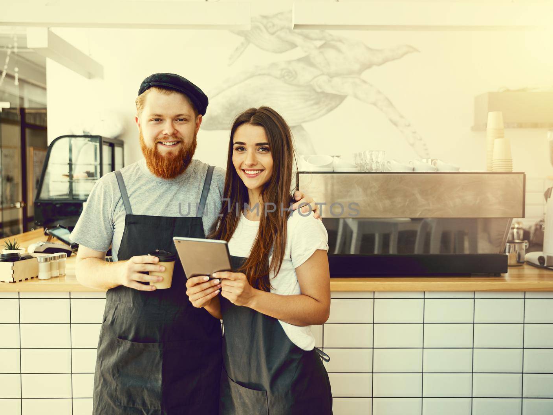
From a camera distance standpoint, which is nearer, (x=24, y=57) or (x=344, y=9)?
(x=344, y=9)

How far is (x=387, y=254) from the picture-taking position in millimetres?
2146

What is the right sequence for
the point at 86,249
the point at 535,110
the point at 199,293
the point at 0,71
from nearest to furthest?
the point at 199,293, the point at 86,249, the point at 535,110, the point at 0,71

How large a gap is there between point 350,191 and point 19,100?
5.27 meters

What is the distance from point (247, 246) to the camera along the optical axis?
138 cm

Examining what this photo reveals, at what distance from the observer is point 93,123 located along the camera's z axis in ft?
12.2

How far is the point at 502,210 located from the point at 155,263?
167cm

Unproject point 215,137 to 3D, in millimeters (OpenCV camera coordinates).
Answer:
(-534, -613, 3820)

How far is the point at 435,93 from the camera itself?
12.5 feet

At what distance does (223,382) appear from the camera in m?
1.44

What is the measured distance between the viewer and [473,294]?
2.08 m

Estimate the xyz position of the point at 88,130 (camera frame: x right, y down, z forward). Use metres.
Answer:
(-1.62, -0.67, 3.75)

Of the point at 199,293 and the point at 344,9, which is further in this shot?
the point at 344,9

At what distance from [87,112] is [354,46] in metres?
2.41

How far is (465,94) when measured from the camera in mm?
3804

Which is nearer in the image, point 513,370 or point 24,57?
point 513,370

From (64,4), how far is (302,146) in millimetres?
2282

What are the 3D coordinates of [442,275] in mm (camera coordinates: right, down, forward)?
(809, 331, 2162)

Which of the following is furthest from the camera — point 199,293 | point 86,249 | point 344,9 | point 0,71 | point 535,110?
point 0,71

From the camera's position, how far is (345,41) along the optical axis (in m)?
3.78

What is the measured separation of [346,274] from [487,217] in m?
0.74

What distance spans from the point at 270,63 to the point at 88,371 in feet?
9.22

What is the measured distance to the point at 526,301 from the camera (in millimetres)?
2080
